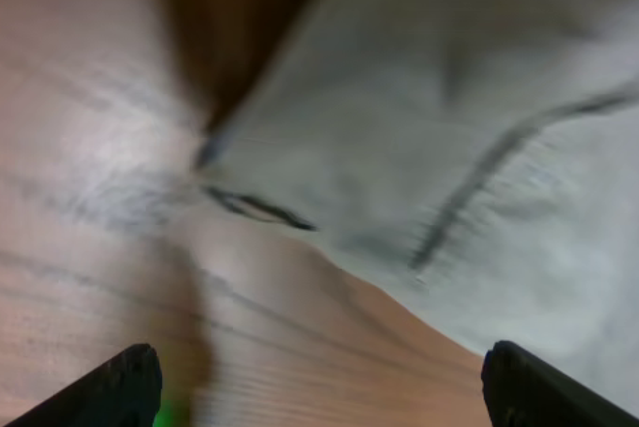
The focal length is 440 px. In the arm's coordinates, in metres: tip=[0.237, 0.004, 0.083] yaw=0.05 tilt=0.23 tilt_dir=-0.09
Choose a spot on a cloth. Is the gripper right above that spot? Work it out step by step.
Cloth: at (493, 120)
Going straight down, the gripper lands at: (267, 182)
Offset right in the picture ≈ 0.096 m
Offset up in the picture ≈ 0.020 m
Picture right, in the arm's axes = (cos(yaw), sin(yaw)) = (cos(0.05), sin(0.05)) = (0.999, 0.050)
Picture up, in the arm's axes = (-sin(yaw), cos(yaw)) = (-0.050, 0.999)
Move = offset right × picture right + offset up × picture up = 0.096 × (0.999, 0.050) + 0.020 × (-0.050, 0.999) = (0.095, 0.025) m
Goal = tip + move = (0.237, 0.004) + (0.095, 0.025) = (0.332, 0.029) m
Distance to move = √(0.095² + 0.025²) = 0.098 m
Lined up (within 0.02 m)? 0.098 ≥ 0.02, so no
